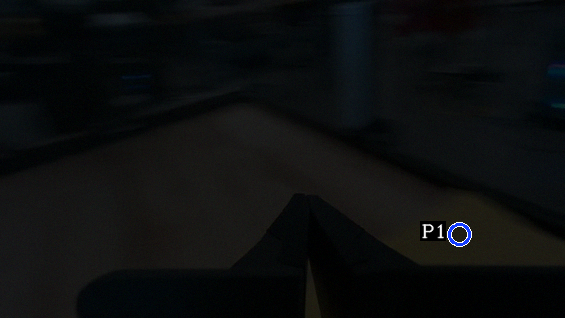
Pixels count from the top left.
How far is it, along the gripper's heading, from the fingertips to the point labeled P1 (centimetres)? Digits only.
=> 13.8
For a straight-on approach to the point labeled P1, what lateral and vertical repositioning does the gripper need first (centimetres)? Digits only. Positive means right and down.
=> +16.2, +10.8
